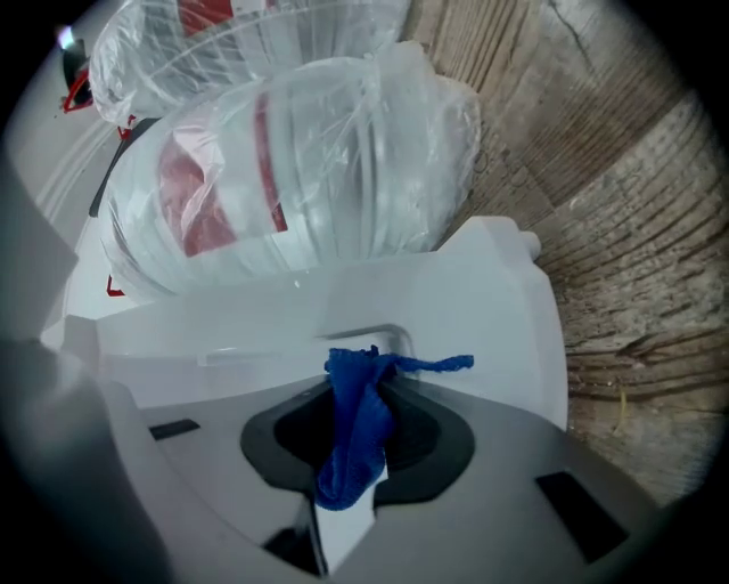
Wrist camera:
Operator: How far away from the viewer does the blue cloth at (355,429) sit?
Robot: Approximately 7.8 centimeters
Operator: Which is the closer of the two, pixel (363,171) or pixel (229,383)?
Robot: Pixel (363,171)
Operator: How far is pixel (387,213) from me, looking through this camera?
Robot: Approximately 12.8 centimeters
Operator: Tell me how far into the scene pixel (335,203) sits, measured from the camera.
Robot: Approximately 11.4 centimeters
